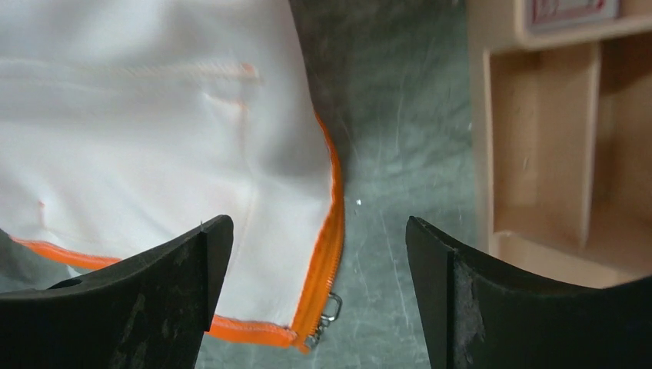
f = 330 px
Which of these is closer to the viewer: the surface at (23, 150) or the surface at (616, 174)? surface at (616, 174)
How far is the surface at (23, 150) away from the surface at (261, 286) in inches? 6.8
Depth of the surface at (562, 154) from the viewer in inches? 5.2
